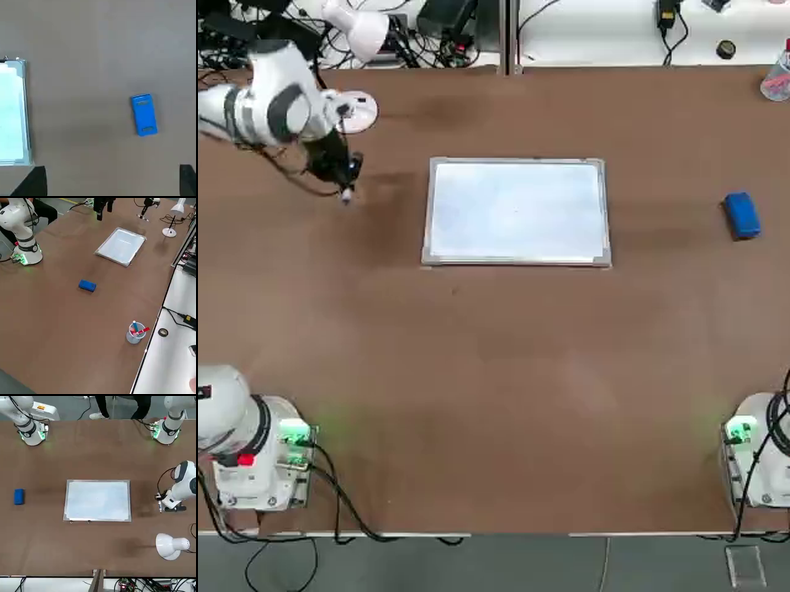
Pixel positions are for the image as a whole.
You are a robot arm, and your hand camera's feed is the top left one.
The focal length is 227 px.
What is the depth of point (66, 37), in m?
0.618
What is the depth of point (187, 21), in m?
0.613
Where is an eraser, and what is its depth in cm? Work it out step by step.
Location: (143, 115)
Endpoints: (140, 94), (147, 135)
Apparent size = sqrt((147 - 140)^2 + (135 - 94)^2) = 42 px
Physical size: about 11.2 cm
Distance = focal length * physical size / apparent size = 227 * 11.2 / 42 = 60.5 cm
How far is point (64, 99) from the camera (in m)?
0.633
